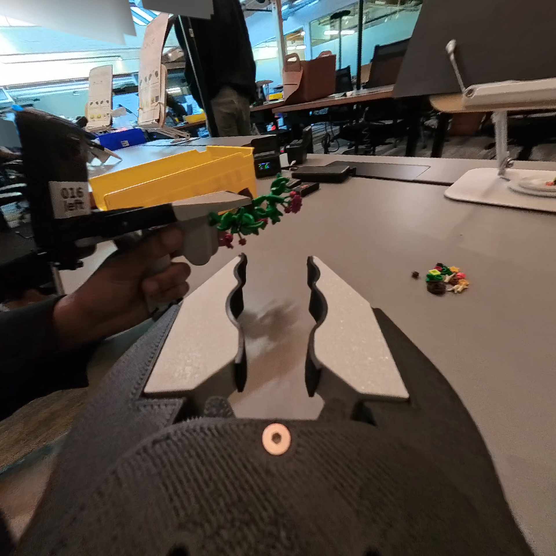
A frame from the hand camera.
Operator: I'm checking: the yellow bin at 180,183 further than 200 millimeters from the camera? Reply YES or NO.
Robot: YES.
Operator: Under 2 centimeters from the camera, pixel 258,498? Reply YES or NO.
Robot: NO.
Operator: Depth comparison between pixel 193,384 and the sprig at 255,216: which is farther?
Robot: The sprig at 255,216 lies farther out.
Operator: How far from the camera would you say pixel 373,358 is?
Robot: About 7.2 centimeters from the camera.
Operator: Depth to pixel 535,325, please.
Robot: Its depth is about 18.9 centimeters.
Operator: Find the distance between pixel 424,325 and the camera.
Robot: Somewhere near 20.5 centimeters.
